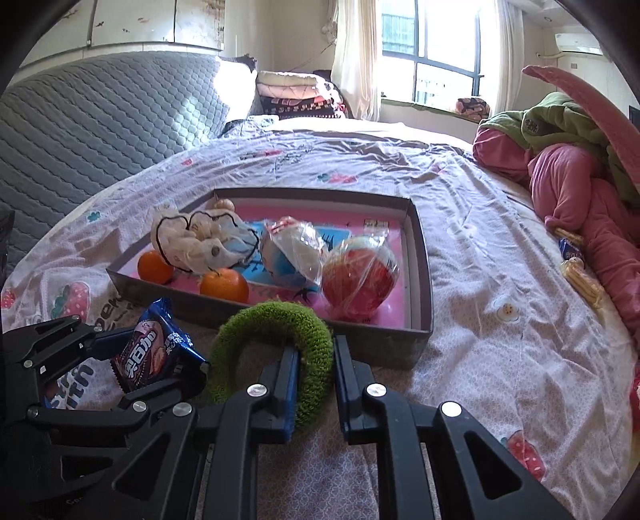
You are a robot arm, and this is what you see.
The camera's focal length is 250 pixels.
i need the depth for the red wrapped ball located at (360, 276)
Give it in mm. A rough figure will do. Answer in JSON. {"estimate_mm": 137}
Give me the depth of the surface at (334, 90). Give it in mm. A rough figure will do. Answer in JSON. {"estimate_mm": 1614}
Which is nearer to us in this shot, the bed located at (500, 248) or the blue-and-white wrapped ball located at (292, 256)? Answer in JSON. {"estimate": "blue-and-white wrapped ball"}
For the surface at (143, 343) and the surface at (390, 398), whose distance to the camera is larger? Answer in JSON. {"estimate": "surface at (143, 343)"}
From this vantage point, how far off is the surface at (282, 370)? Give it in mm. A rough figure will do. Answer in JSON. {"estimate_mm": 88}
